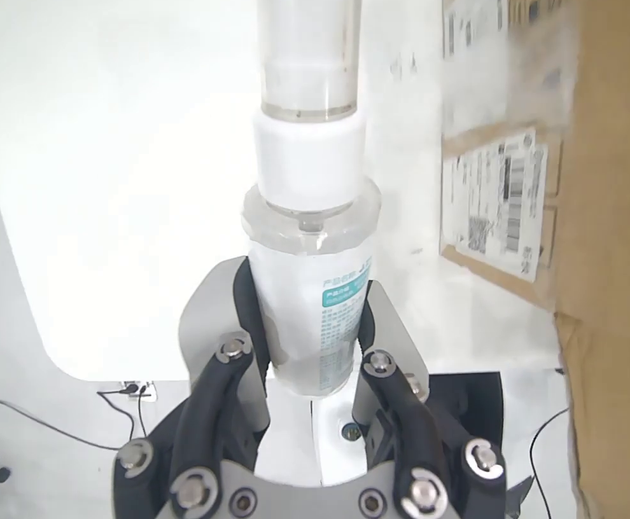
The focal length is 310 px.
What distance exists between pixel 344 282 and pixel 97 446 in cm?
148.2

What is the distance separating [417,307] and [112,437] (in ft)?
4.285

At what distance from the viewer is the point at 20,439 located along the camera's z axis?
1050 millimetres

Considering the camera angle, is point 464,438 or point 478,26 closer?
point 464,438

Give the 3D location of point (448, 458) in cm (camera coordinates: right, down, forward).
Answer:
(3.2, 4.8, 6.8)

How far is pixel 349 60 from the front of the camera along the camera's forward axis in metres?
0.066

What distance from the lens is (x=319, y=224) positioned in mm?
78

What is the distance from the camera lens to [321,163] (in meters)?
0.070

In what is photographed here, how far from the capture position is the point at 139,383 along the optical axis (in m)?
1.023

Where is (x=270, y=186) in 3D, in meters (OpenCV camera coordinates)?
(-0.011, -0.018, 0.076)

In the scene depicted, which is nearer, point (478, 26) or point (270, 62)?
point (270, 62)

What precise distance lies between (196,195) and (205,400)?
262 mm

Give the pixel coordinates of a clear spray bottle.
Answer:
(310, 159)

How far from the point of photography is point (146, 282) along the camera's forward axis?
319 millimetres

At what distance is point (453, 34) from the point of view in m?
0.252

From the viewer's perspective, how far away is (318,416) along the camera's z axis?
27.74 inches

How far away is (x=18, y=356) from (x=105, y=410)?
36.8cm
